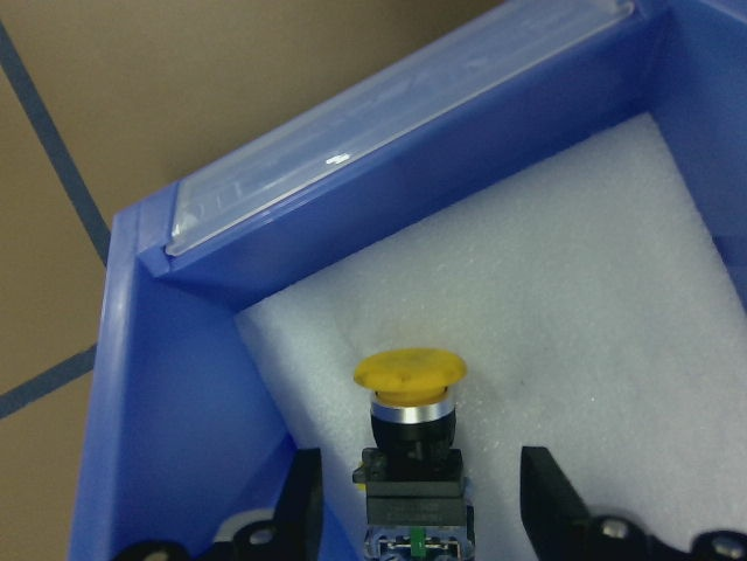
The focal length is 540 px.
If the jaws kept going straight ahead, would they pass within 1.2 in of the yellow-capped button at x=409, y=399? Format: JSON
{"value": true}
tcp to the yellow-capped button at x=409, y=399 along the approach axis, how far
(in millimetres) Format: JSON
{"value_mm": 27}
